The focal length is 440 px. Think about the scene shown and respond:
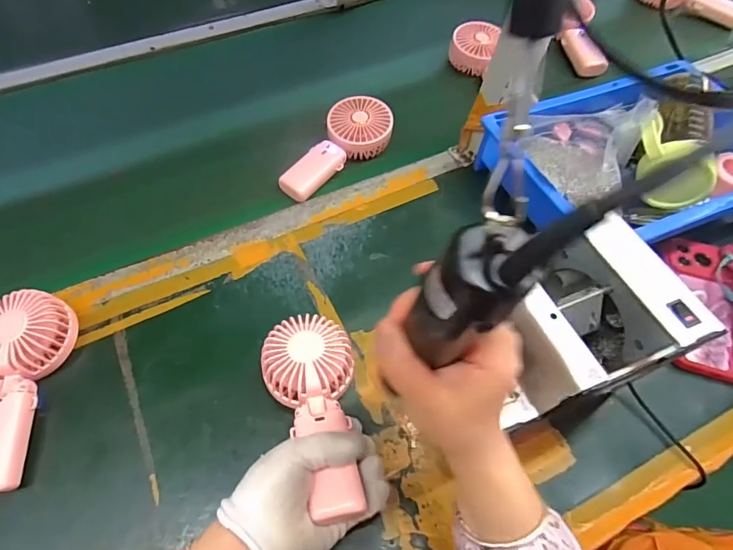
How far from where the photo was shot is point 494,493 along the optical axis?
294 millimetres

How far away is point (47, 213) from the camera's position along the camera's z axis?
51.9 cm

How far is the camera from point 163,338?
447 mm

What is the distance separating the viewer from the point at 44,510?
357 mm

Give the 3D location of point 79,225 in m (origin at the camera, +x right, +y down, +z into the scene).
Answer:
(-0.382, -0.065, 0.544)

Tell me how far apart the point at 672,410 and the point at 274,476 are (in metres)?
0.38

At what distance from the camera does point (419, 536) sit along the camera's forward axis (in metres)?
0.39

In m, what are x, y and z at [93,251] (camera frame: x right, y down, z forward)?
(-0.369, -0.031, 0.556)

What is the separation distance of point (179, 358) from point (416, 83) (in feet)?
1.86

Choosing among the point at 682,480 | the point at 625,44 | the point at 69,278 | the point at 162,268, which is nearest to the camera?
the point at 682,480

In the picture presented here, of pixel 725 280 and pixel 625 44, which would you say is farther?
pixel 625 44

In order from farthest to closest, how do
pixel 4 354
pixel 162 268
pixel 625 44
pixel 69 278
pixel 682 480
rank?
pixel 625 44 > pixel 69 278 > pixel 162 268 > pixel 682 480 > pixel 4 354

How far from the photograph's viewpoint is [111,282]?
18.71 inches

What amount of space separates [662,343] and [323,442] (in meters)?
0.26

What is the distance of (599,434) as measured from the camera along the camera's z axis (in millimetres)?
451

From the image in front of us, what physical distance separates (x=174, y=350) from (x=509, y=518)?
333mm

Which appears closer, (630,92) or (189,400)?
(189,400)

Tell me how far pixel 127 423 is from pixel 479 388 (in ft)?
1.10

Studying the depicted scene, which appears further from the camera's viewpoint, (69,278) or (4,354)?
(69,278)

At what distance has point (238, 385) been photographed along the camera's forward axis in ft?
1.40

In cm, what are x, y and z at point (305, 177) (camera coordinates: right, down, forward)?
(-8.2, -12.6, 56.1)

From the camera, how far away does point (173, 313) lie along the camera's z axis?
0.46m

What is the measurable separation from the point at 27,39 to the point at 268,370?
719 mm
